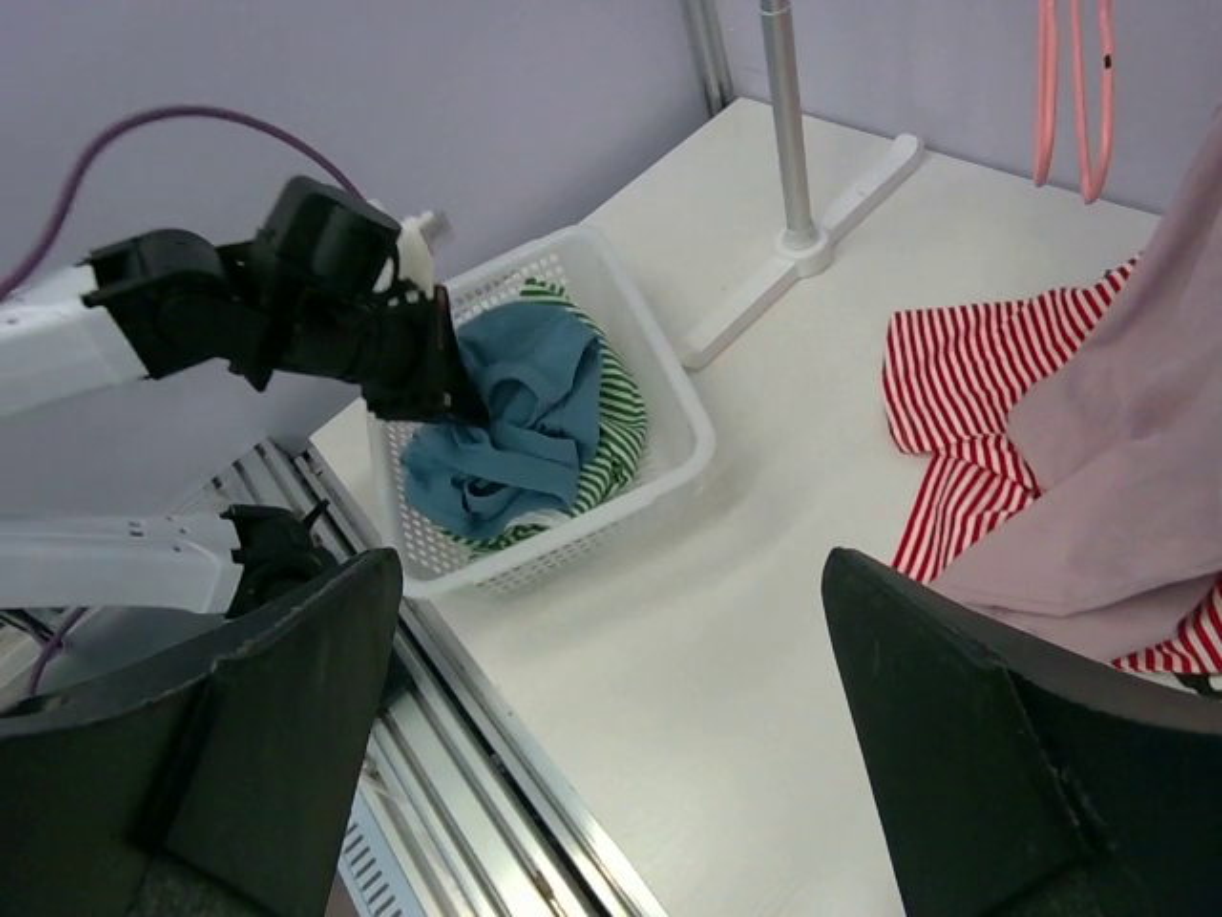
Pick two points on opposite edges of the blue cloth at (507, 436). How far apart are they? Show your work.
Real size ≈ 21.2 cm
Opposite edges: (463, 536), (563, 311)
Apparent size = √((563 - 463)² + (536 - 311)²) = 246 px
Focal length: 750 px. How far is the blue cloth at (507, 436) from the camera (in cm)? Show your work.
Depth = focal length · real size / apparent size = 750 · 21.2 / 246 = 64.6 cm
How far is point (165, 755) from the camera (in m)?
0.072
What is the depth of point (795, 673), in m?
0.528
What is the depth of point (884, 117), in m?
0.832
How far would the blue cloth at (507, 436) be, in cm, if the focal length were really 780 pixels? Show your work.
Depth = focal length · real size / apparent size = 780 · 21.2 / 246 = 67.2 cm
